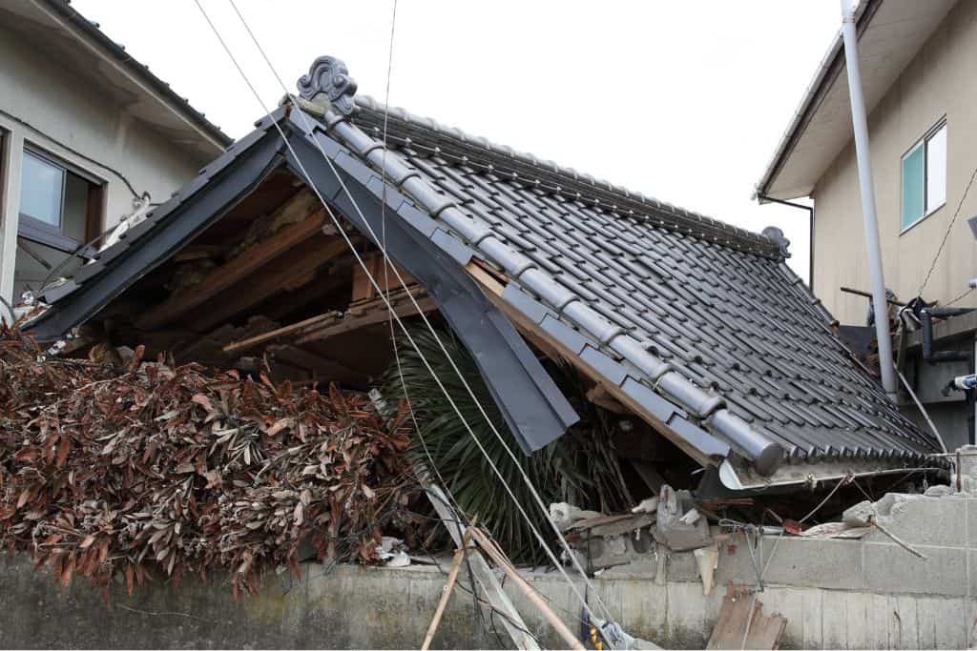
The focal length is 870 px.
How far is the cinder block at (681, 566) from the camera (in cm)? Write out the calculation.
Edges: (662, 565), (698, 565)
Physical size: about 19.8 cm
Size in the image = 698 - 662 = 36 px
Distance from the camera = focal length * physical size / size in the image = 870 * 19.8 / 36 = 478.5 cm
